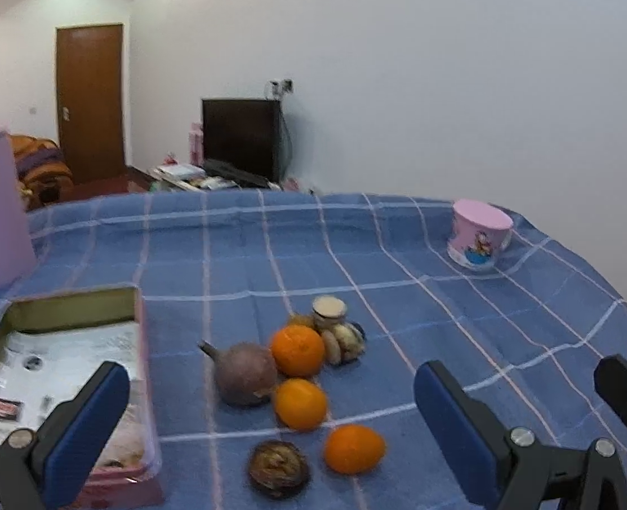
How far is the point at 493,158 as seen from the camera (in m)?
1.054

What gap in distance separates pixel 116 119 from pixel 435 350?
4596 mm

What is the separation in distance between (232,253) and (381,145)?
3.667ft

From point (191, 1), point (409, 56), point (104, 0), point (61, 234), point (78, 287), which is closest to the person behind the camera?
point (78, 287)

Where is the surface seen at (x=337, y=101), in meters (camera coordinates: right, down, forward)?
(0.126, -0.719, 1.507)

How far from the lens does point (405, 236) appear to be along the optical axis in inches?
22.04

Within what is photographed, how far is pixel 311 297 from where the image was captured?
0.396 metres

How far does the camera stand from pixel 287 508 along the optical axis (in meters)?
0.170

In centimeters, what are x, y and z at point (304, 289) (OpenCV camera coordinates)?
(-1.1, 4.1, 40.9)

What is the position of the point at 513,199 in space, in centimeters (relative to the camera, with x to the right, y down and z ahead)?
(69.5, -19.2, 103.6)

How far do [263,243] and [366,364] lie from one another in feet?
0.848

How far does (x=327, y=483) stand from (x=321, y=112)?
1640 millimetres

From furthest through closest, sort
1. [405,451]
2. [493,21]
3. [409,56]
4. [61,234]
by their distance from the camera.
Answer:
1. [409,56]
2. [493,21]
3. [61,234]
4. [405,451]

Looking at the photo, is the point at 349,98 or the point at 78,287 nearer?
the point at 78,287

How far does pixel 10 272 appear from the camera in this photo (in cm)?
33.8

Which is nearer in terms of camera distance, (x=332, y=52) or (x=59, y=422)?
(x=59, y=422)

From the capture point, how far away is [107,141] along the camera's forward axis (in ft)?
11.970

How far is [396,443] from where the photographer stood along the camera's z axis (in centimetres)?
22.4

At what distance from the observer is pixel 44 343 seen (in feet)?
0.843

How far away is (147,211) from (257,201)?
17.1 cm

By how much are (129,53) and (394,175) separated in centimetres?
392.3

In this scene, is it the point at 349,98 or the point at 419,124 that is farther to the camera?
the point at 349,98

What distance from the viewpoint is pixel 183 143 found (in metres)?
2.741
